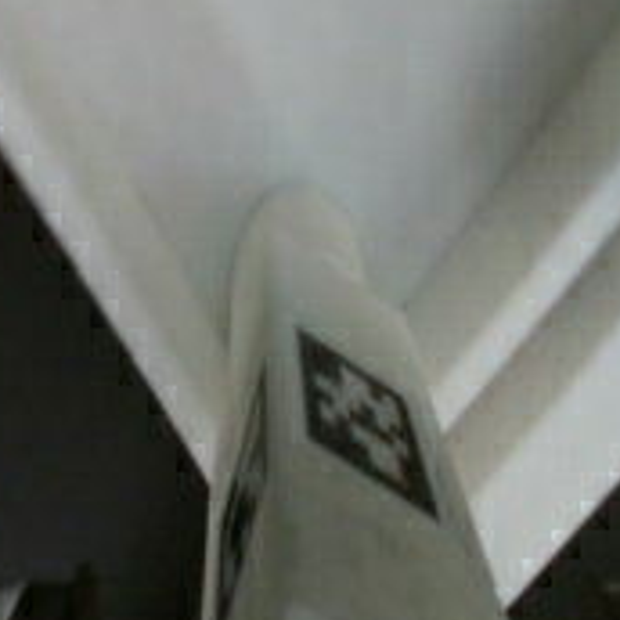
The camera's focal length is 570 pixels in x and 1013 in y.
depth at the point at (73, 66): 0.126 m
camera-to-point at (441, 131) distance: 0.138 m
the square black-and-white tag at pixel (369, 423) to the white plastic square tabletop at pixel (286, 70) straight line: 0.065 m
